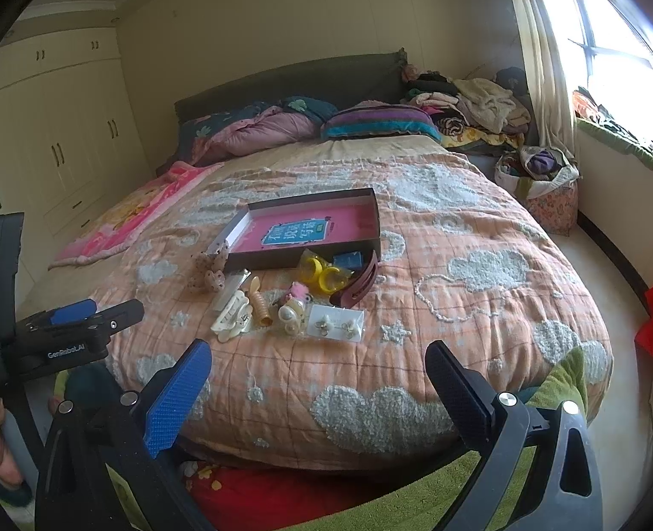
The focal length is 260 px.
<question>For this photo, is point 361,192 or point 116,368 closer to the camera?</question>
<answer>point 116,368</answer>
<question>Is point 237,217 more than 100cm from where the picture was taken?</question>
<answer>no</answer>
<question>Which lies at a shorter distance from the camera: point 245,431 or point 295,88?</question>
<answer>point 245,431</answer>
<question>Tell me how far into the scene point 255,107 sits, measured from the camera. Give it in cm.</question>
<answer>around 141.5cm</answer>
<question>At what distance from the camera does point 123,164 appear (cm)?</question>
<answer>around 204.5cm</answer>
<question>From point 361,192, how far is point 116,368 (cm)?</question>
<answer>around 59.9cm</answer>
<question>Point 255,107 and point 245,431: distance (cm)?</question>
<answer>around 171.1cm</answer>
<question>how far apart point 295,88 and point 123,164
Give it in cm.</question>
<answer>around 197.6cm</answer>
